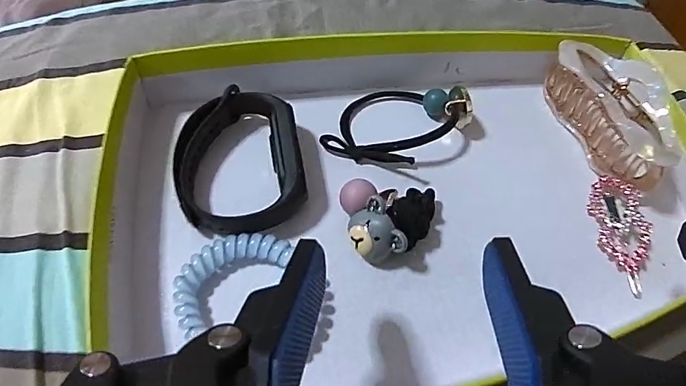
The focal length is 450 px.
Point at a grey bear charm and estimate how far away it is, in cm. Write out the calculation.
Position in the image: (390, 224)
Edge pixels: (382, 194), (408, 249)
Apparent size = √((408 − 382)² + (249 − 194)²) = 61 px
Actual size ≈ 2.3 cm
Distance = focal length × actual size ÷ apparent size = 450 × 2.3 ÷ 61 = 17.0 cm
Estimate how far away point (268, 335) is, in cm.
7.8
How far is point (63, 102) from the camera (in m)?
0.185
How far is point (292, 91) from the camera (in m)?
0.209
